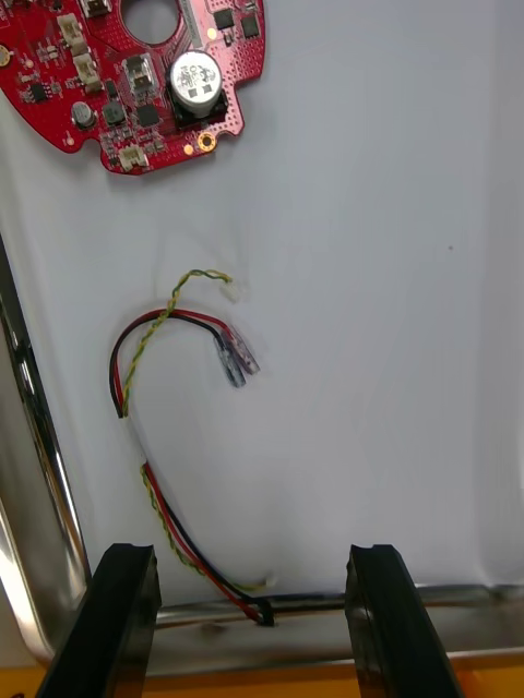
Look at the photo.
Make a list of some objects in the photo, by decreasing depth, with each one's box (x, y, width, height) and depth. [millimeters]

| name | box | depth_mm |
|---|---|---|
| wire cable harness | [109, 269, 165, 357] | 178 |
| metal tray | [0, 0, 524, 674] | 162 |
| red circuit board | [0, 0, 265, 174] | 137 |

